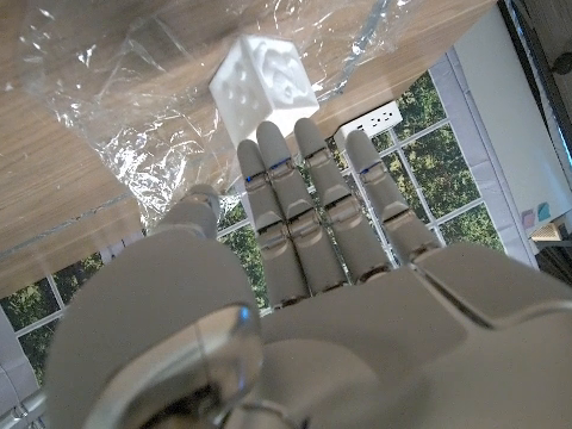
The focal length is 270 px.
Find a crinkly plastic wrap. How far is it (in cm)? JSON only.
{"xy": [120, 57], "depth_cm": 14.6}
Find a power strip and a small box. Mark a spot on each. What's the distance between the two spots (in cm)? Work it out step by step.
Power strip: pixel (383, 118), depth ~ 58.2 cm
Small box: pixel (261, 91), depth ~ 17.8 cm
Offset across the image ~ 24.8 cm
Depth offset = 58.2 - 17.8 = 40.4 cm
Distance = sqrt(offset across the image**2 + depth offset**2) = sqrt(24.8**2 + 40.4**2) = 47.4 cm
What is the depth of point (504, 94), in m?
1.414
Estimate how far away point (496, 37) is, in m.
1.404
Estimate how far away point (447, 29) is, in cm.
34.5
